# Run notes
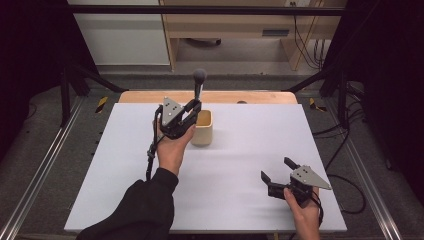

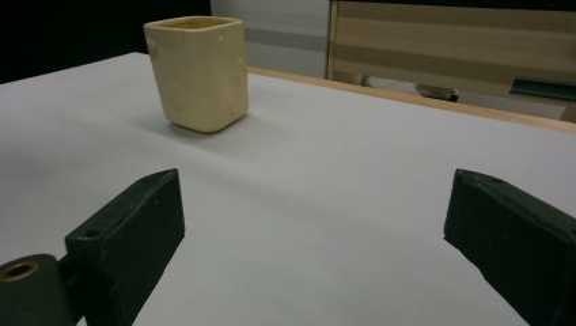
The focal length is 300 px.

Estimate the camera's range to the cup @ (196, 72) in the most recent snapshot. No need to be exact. ~285 mm
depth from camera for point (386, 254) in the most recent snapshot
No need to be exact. ~191 mm
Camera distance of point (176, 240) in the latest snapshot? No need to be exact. ~89 mm
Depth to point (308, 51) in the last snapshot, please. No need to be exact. ~1516 mm
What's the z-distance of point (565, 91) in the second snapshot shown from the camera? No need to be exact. ~1119 mm
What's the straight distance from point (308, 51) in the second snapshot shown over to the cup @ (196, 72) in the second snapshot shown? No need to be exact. ~1340 mm
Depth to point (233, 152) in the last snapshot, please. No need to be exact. ~298 mm
